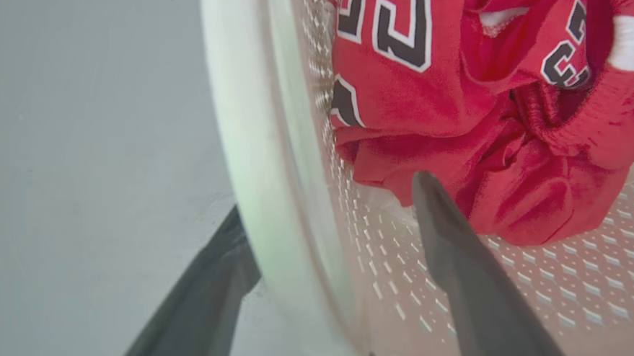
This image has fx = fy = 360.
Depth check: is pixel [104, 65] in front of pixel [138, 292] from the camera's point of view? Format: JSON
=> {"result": true}
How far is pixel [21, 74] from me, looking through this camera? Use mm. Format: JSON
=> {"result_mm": 224}
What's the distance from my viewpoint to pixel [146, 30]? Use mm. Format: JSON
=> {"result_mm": 218}
